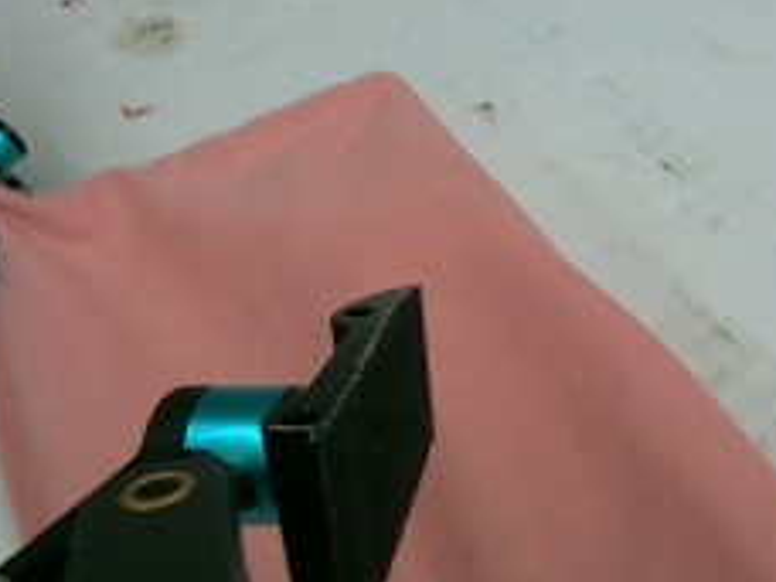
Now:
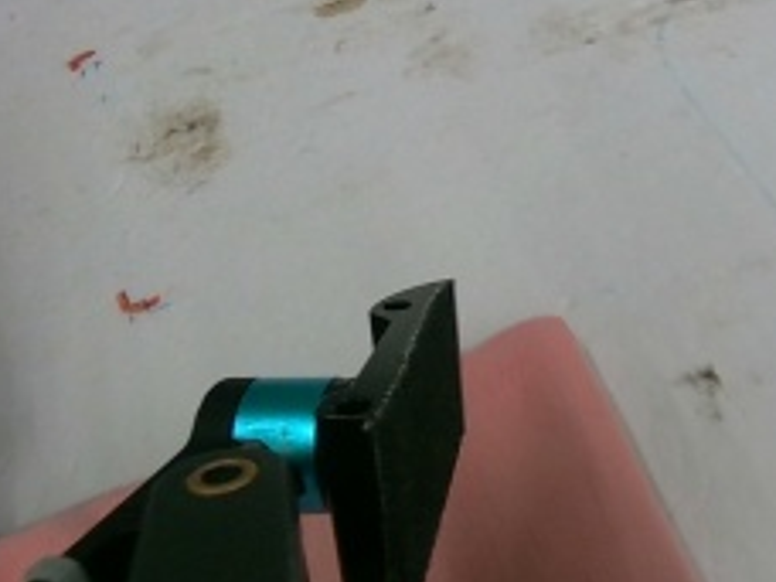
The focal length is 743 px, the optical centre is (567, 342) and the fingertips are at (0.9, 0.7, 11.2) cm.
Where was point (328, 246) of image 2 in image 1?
[256, 75]
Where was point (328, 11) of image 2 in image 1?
out of view
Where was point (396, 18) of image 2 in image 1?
out of view
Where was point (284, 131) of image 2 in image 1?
[218, 25]
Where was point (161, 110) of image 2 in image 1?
[133, 21]
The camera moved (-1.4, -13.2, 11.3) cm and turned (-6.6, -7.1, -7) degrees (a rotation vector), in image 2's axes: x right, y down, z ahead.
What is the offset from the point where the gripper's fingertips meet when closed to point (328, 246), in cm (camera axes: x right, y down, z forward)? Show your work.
In image 1: (256, 75)
Lens distortion: small
Without the rotation = (256, 75) rotated by (6.6, 7.1, 7) degrees = (386, -44)
Shift in y = -44 − 246 = -290 px
Pixels from centre = -44 − 342 = -386 px
Depth = (focal length × move down − pixels from centre × move ahead) ÷ shift = (743 × (-13.2) − (-386) × 11.3) ÷ (-290) = (-9807.6 − (-4361.8)) ÷ (-290) = -5445.8 ÷ (-290) = 18.8 cm
Right of the camera = (x − centre x) × depth ÷ focal length = (328 − 567) × 18.8 ÷ 743 = -6.0 cm
Down from the camera = (y − centre y) × depth ÷ focal length = (246 − 342) × 18.8 ÷ 743 = -2.4 cm
From the fingertips = (right, down, depth) − fingertips = (-6.0, -2.4, 18.8) − (0.9, 0.7, 11.2) = (-6.9, -3.1, 7.6) cm
Between the fingers? no
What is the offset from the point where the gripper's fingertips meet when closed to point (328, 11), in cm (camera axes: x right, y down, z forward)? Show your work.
In image 1: out of view, so can't triangulate
Depth by eye ≈ 22.9 cm
Right of the camera = (x − centre x) × depth ÷ focal length = (328 − 567) × 22.9 ÷ 743 = -7.4 cm
Down from the camera = (y − centre y) × depth ÷ focal length = (11 − 342) × 22.9 ÷ 743 = -10.2 cm
From the fingertips = (right, down, depth) − fingertips = (-7.4, -10.2, 22.9) − (0.9, 0.7, 11.2) = (-8.3, -10.9, 11.7) cm
Between the fingers? no
